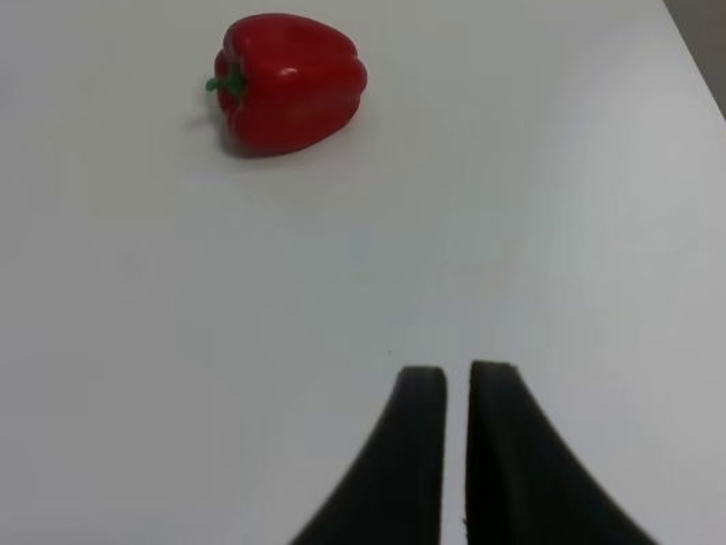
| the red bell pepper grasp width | 9.0cm. |
